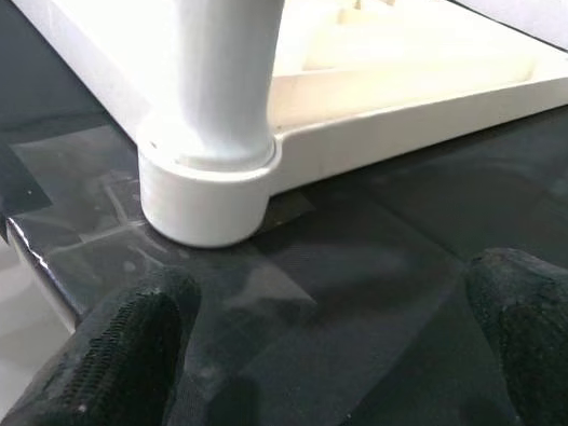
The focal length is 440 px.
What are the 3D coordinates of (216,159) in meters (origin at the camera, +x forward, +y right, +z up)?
(0.163, -0.024, 0.020)

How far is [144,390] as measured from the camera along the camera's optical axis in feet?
0.233

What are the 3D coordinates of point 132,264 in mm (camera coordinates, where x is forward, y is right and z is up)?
(167, -57, -20)

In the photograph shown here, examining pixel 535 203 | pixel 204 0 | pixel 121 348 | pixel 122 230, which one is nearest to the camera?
pixel 121 348

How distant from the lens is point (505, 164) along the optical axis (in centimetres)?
30.4

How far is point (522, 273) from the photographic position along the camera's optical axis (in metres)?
0.082

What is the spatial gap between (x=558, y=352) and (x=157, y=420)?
0.067 m

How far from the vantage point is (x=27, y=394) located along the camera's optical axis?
0.062 metres

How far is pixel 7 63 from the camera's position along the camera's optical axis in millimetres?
257

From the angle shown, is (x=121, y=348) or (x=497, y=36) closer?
(x=121, y=348)

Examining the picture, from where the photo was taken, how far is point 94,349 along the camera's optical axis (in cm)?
6.7

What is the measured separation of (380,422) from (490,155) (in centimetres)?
23.6

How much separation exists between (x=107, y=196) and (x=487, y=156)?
0.251 meters

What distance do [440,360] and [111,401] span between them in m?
0.131

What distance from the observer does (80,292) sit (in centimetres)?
15.5

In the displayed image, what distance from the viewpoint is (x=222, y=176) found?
16.5cm

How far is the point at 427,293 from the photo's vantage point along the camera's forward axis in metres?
0.186

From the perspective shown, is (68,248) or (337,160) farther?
(337,160)

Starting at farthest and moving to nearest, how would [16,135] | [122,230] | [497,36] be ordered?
[497,36] > [16,135] > [122,230]

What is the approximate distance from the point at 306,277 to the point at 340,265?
0.72 inches

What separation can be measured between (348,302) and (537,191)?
0.189 metres

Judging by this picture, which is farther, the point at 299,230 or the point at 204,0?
the point at 299,230

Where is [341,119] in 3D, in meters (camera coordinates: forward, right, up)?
(0.205, 0.027, 0.044)
